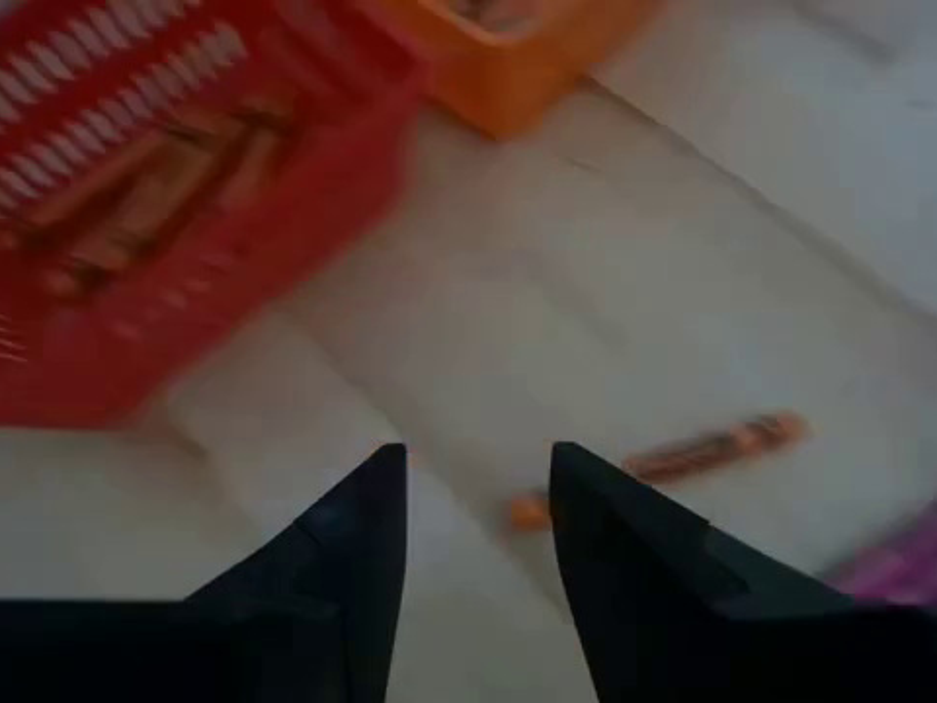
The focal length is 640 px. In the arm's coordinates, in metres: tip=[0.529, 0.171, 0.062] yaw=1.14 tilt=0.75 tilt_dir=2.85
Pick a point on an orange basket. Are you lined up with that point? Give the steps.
Orange basket: at (506, 75)
Going straight down, the gripper lands at: (495, 515)
Error right in the image: about 0.008 m
Error up in the image: about 0.114 m
Image right, in the arm's axes = (cos(yaw), sin(yaw)) = (cos(1.14), sin(1.14)) = (0.418, 0.909)
Image up, in the arm's axes = (-sin(yaw), cos(yaw)) = (-0.909, 0.418)
Move = error right * image right + error up * image up = 0.008 * (0.418, 0.909) + 0.114 * (-0.909, 0.418) = (-0.100, 0.055) m
Goal = tip + move = (0.529, 0.171) + (-0.100, 0.055) = (0.429, 0.226) m
Distance to move = sqrt((-0.100)^2 + 0.055^2) = 0.114 m
Lined up (within 0.02 m)? 0.114 >= 0.02, so no
